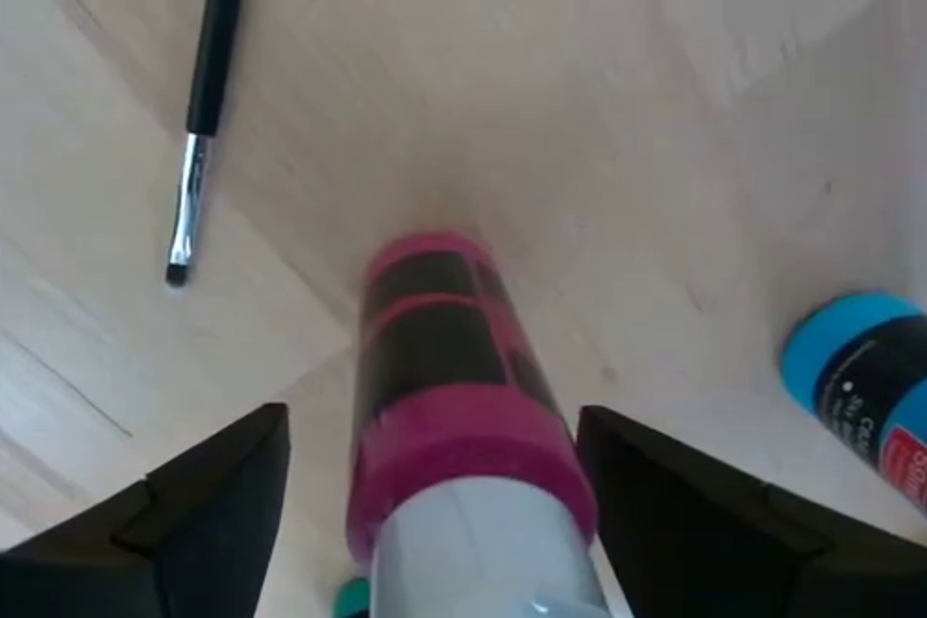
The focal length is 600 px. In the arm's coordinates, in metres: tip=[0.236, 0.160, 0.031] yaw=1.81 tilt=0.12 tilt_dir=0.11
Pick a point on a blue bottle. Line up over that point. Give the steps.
Blue bottle: at (887, 407)
Where the gripper would land: (429, 322)
Gap right in the picture: about 0.093 m
Gap up in the picture: about -0.004 m
Picture right, in the arm's axes = (cos(yaw), sin(yaw)) = (cos(1.81), sin(1.81)) = (-0.237, 0.972)
Picture up, in the arm's axes = (-sin(yaw), cos(yaw)) = (-0.972, -0.237)
Move = gap right * picture right + gap up * picture up = 0.093 * (-0.237, 0.972) + (-0.004) * (-0.972, -0.237) = (-0.018, 0.091) m
New position = tip + move = (0.236, 0.160) + (-0.018, 0.091) = (0.218, 0.251) m
Distance to move = sqrt((-0.018)^2 + 0.091^2) = 0.093 m
Lined up before the move (within 0.02 m)? 0.093 >= 0.02, so no
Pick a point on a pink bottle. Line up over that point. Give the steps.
Pink bottle: at (443, 391)
Where the gripper would land: (429, 322)
Gap right in the picture: about -0.003 m
Gap up in the picture: about 0.023 m, after correcting for the viewing angle (in raw pixels, the point is below the landing spot)
Picture right, in the arm's axes = (cos(yaw), sin(yaw)) = (cos(1.81), sin(1.81)) = (-0.237, 0.972)
Picture up, in the arm's axes = (-sin(yaw), cos(yaw)) = (-0.972, -0.237)
Move = gap right * picture right + gap up * picture up = -0.003 * (-0.237, 0.972) + 0.023 * (-0.972, -0.237) = (-0.022, -0.008) m
New position = tip + move = (0.236, 0.160) + (-0.022, -0.008) = (0.214, 0.152) m
Distance to move = sqrt((-0.022)^2 + (-0.008)^2) = 0.023 m
Lined up before the move (within 0.02 m)? 0.023 >= 0.02, so no
